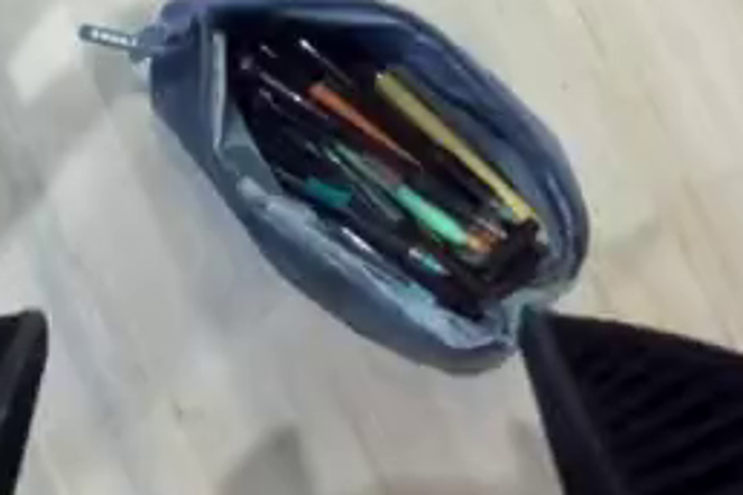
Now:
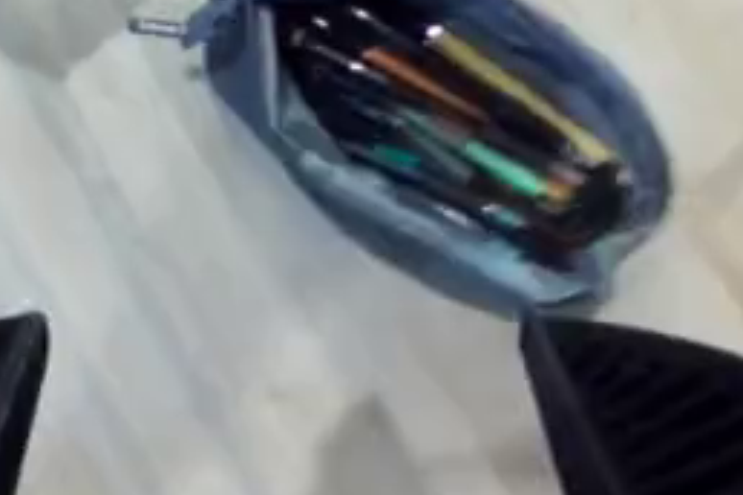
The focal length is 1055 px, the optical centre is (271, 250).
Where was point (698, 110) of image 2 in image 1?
[616, 181]
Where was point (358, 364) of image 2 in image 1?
[267, 390]
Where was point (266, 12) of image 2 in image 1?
[220, 37]
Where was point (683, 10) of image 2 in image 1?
[612, 84]
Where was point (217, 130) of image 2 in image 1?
[153, 146]
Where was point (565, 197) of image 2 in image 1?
[485, 249]
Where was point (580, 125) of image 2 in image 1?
[507, 181]
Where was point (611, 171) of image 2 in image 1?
[532, 229]
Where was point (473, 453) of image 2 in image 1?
[368, 485]
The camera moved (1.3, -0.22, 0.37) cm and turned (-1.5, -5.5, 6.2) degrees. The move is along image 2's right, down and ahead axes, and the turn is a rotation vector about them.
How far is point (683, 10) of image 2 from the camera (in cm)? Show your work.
In image 1: (612, 84)
Lens distortion: small
Corrected for the turn = (612, 84) rotated by (1.5, 5.5, -6.2) degrees = (707, 6)
Shift in x = 707 - 683 = 24 px
Pixels from centre = 707 - 271 = 436 px
Depth = (focal length · move right - pixels from centre · move ahead) / shift = (1055 · 1.3 - 436 · 0.37) / 24 = (1371.5 - 161.32) / 24 = 1210.18 / 24 = 50.4 cm
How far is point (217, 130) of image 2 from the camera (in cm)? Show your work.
In image 1: (153, 146)
Lens distortion: small
Corrected for the turn = (153, 146) rotated by (1.5, 5.5, -6.2) degrees = (242, 127)
Shift in x = 242 - 217 = 25 px
Pixels from centre = 242 - 271 = -29 px
Depth = (focal length · move right - pixels from centre · move ahead) / shift = (1055 · 1.3 - (-29) · 0.37) / 25 = (1371.5 - (-10.73)) / 25 = 1382.23 / 25 = 55.3 cm
